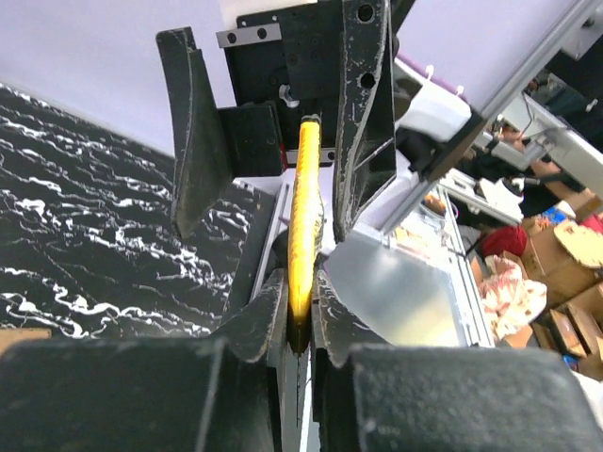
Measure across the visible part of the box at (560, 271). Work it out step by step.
True span ≈ 49.6 cm
Endpoints: (537, 234), (575, 296)
Span in pixels = √((575 - 537)² + (296 - 234)²) = 73 px
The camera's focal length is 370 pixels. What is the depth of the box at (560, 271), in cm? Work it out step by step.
Distance from the camera = focal length × true span / span in pixels = 370 × 49.6 / 73 = 251.4 cm
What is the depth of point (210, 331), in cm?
8.3
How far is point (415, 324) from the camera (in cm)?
79.6
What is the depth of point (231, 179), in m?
0.263
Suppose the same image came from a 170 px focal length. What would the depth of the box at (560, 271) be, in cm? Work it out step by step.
Distance from the camera = focal length × true span / span in pixels = 170 × 49.6 / 73 = 115.5 cm
